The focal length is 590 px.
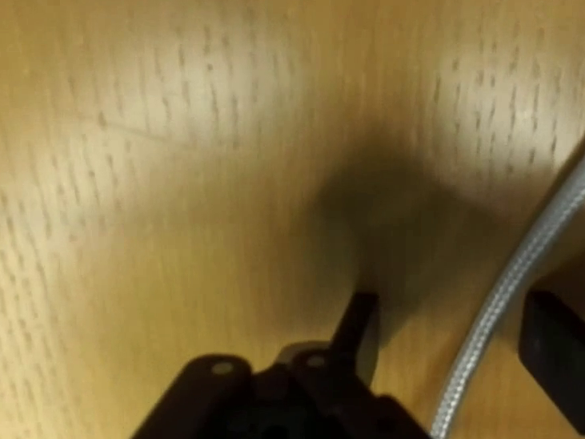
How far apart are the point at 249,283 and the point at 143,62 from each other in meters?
0.06

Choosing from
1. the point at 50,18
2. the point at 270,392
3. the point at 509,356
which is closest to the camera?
the point at 270,392

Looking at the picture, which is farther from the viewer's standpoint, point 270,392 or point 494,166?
point 494,166

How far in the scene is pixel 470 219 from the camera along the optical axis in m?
0.15

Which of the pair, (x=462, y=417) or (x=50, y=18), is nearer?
(x=50, y=18)

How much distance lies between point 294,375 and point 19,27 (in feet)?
0.33

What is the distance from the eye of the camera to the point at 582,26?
133 millimetres

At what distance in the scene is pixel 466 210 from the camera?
0.15 meters

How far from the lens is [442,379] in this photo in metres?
0.17

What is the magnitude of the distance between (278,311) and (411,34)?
0.08 m

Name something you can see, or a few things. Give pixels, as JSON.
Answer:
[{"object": "white rope", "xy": [549, 223]}]

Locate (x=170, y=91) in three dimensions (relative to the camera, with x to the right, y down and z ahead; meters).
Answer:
(-0.029, -0.030, 0.145)

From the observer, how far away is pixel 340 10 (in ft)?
0.44

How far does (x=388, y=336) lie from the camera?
166 mm

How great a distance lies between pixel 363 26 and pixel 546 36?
43 mm

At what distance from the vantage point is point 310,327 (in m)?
0.17

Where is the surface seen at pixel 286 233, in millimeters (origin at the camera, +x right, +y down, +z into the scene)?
(-1, 4, 157)

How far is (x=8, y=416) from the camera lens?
0.606 feet
